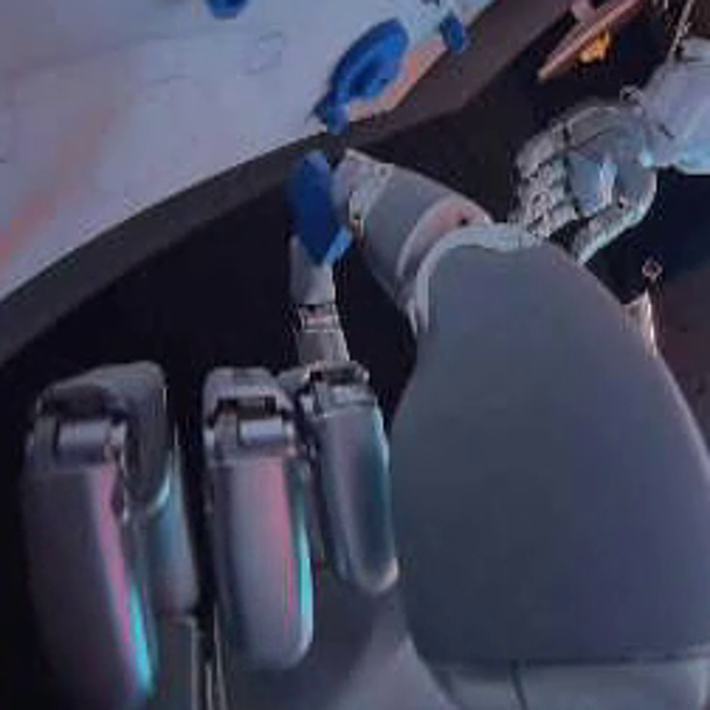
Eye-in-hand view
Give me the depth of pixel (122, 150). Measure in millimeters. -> 141
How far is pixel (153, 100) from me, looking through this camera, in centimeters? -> 13.0
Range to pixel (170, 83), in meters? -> 0.130
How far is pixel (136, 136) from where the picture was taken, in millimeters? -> 141
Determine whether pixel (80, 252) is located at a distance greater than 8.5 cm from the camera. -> yes
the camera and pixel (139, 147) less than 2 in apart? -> no
